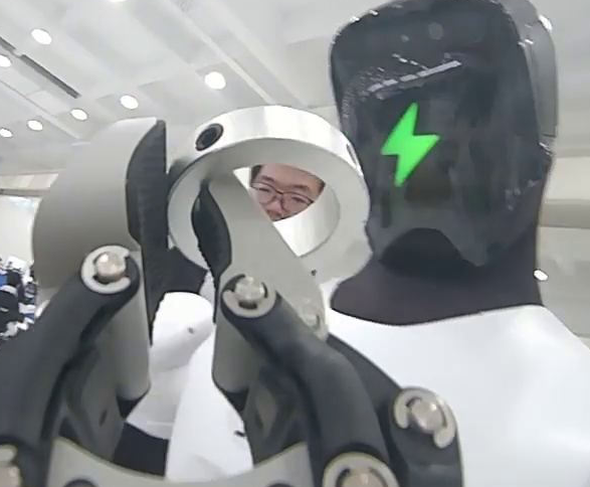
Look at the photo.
Prompt: Depth to the surface at 339,323, please. Roughly is fine.
Response: Roughly 14 in

Prompt: Depth to the surface at 542,112, please. Roughly is fine.
Response: Roughly 15 in

Prompt: Depth to the surface at 205,409, please. Roughly is fine.
Response: Roughly 14 in

Prompt: Depth to the surface at 238,6, please. Roughly is fine.
Response: Roughly 195 in

Prompt: Depth to the surface at 581,227, please. Roughly is fine.
Response: Roughly 255 in

Prompt: Depth to the surface at 190,45, please. Roughly is fine.
Response: Roughly 234 in

Prompt: Say the depth of the surface at 207,181. Roughly is fine.
Response: Roughly 5 in

Prompt: need distance the surface at 339,323 to the surface at 581,227
Roughly is fine.
Response: Roughly 273 in

